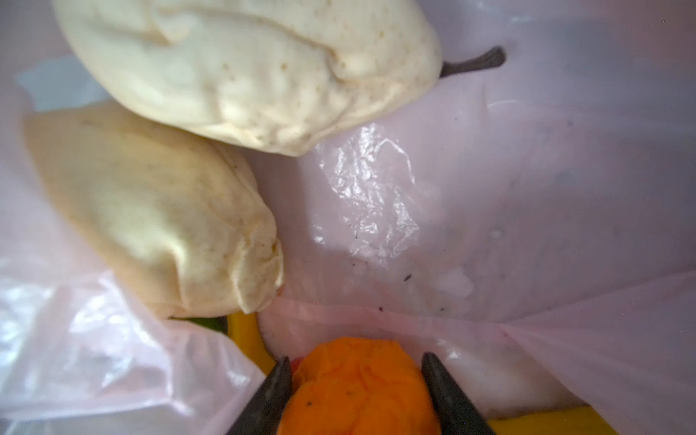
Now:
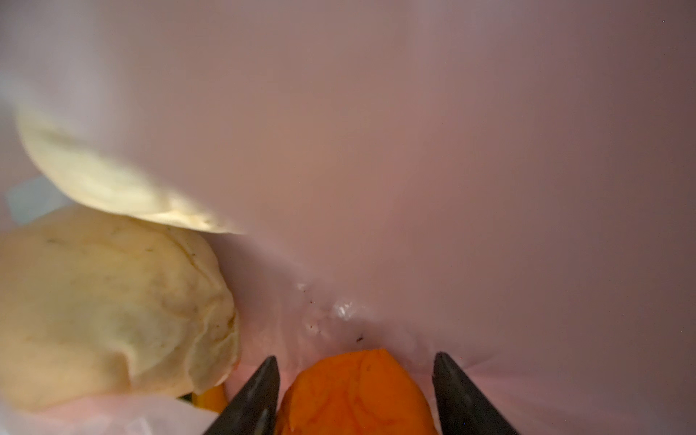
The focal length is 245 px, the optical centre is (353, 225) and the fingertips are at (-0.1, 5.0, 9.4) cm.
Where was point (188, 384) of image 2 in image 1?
[236, 298]
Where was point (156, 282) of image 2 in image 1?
[202, 182]
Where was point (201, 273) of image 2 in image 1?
[245, 188]
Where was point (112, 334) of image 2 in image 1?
[161, 224]
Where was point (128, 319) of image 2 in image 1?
[175, 211]
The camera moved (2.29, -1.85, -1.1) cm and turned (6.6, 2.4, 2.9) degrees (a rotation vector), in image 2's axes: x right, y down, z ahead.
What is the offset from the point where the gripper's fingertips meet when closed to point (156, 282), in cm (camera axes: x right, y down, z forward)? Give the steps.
Same point in image 1: (202, 182)
Lens distortion: small, but non-square pixels can throw off triangulation
Depth by eye ≈ 8.7 cm
Right of the camera = (x - centre x) · depth / focal length = (156 - 353) · 8.7 / 245 = -7.0 cm
Down from the camera = (y - centre y) · depth / focal length = (282 - 225) · 8.7 / 245 = 2.0 cm
From the fingertips = (right, down, depth) - fingertips = (-7.0, 2.0, 8.7) - (-0.1, 5.0, 9.4) = (-6.9, -3.0, -0.7) cm
Between the fingers? no
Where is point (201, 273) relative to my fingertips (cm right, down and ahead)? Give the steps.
Same point in image 1: (245, 188)
Lens distortion: small, but non-square pixels can throw off triangulation
Depth by eye ≈ 10.2 cm
Right of the camera ≈ -6.4 cm
Down from the camera ≈ 1.8 cm
From the fingertips = (right, down, depth) - fingertips = (-6.4, 1.8, 10.2) - (-0.1, 5.0, 9.4) = (-6.3, -3.2, 0.8) cm
Between the fingers? no
